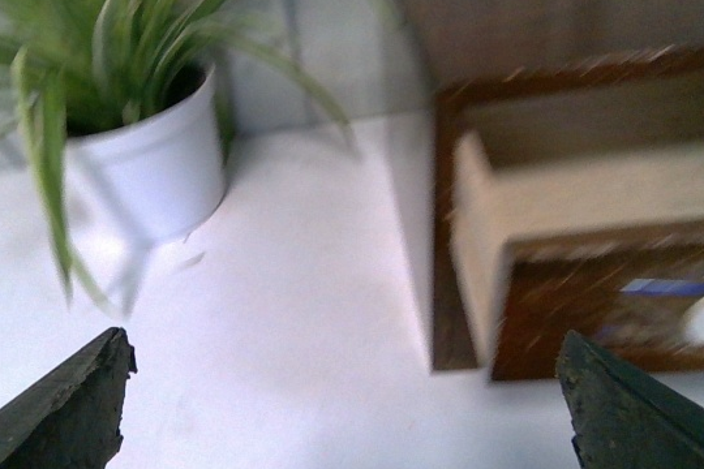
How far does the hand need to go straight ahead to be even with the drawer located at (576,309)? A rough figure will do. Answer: 3 inches.
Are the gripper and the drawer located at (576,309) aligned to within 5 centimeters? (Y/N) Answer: N.
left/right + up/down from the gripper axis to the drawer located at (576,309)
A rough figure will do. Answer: Right by 4 inches / down by 2 inches.
